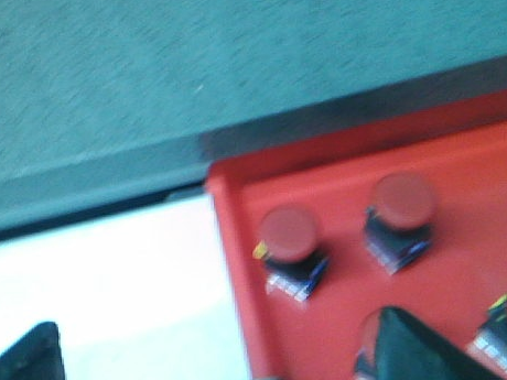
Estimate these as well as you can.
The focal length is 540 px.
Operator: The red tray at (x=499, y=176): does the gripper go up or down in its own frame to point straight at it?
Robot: down
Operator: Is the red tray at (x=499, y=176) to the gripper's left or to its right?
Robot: right
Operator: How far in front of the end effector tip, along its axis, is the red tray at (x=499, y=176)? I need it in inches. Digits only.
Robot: 11.2
